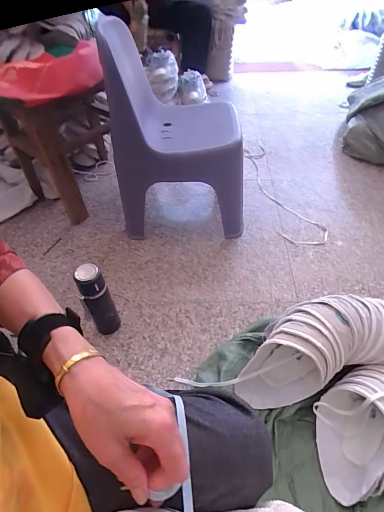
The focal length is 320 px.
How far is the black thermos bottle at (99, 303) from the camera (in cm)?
80.5
